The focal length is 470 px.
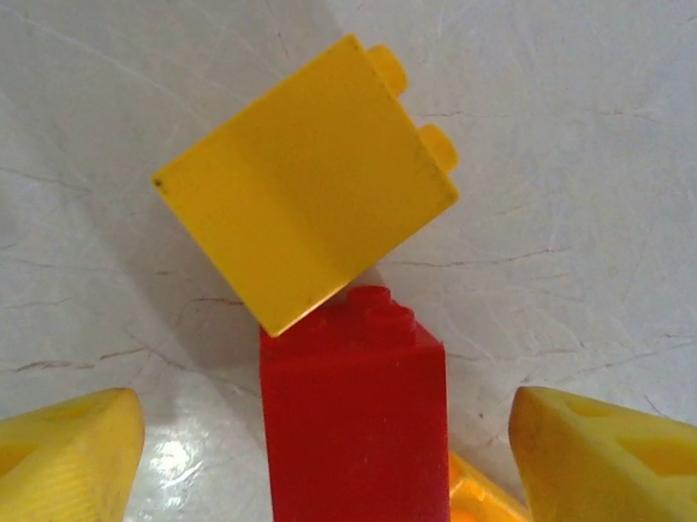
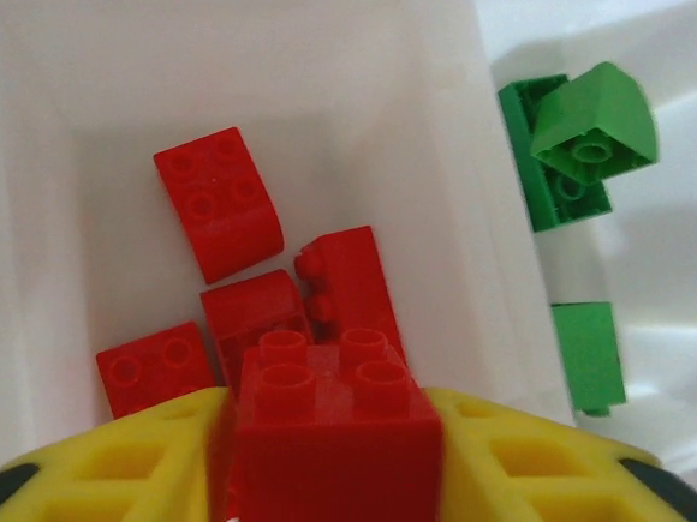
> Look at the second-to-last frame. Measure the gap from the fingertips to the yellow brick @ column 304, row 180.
2 inches.
